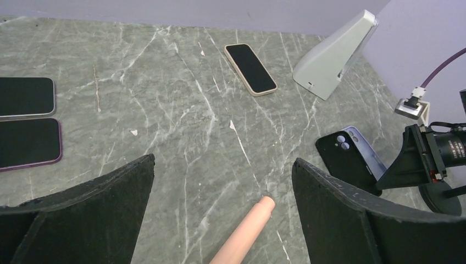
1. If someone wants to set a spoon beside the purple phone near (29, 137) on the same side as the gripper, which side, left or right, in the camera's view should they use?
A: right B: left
A: right
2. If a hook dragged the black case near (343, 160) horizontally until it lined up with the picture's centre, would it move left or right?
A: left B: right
A: left
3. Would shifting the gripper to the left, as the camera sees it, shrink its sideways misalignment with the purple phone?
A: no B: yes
B: yes
